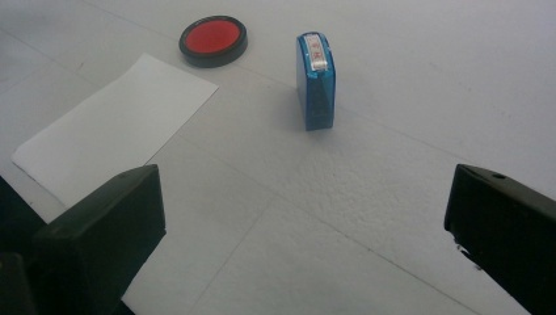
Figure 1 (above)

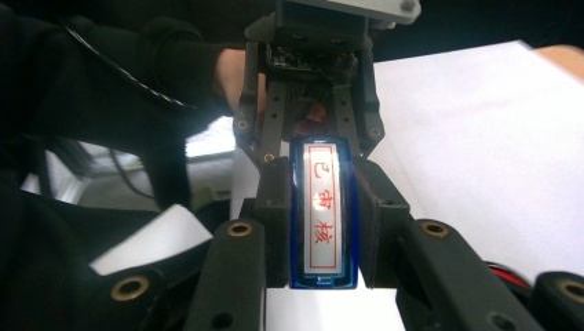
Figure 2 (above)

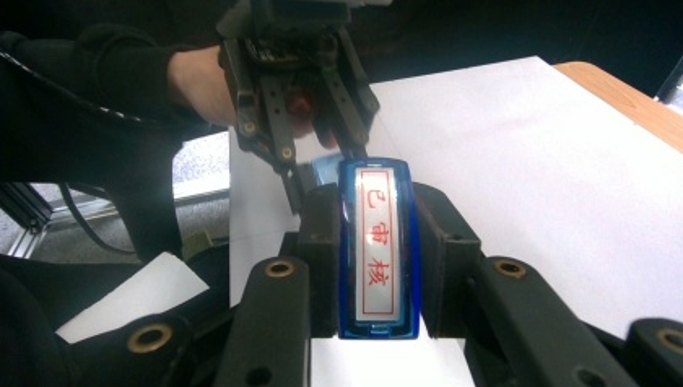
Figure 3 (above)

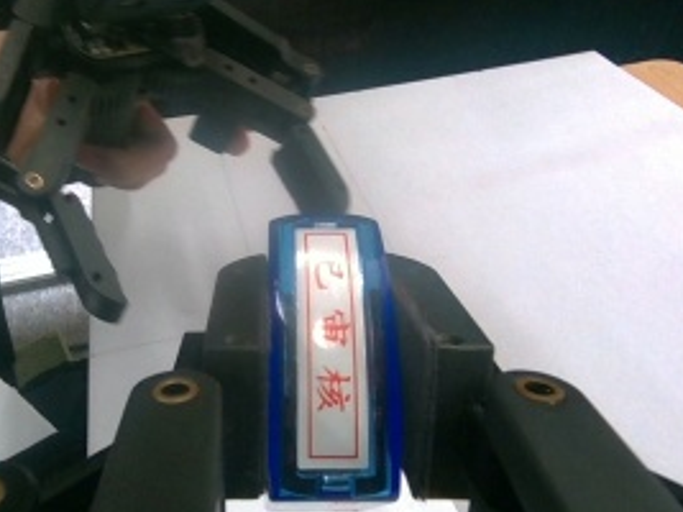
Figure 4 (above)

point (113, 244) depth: 376 millimetres
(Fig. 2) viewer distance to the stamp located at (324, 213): 89 millimetres
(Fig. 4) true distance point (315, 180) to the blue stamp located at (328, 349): 148 millimetres
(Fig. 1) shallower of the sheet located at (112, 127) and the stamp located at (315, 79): the stamp
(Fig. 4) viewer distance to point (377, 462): 85 millimetres
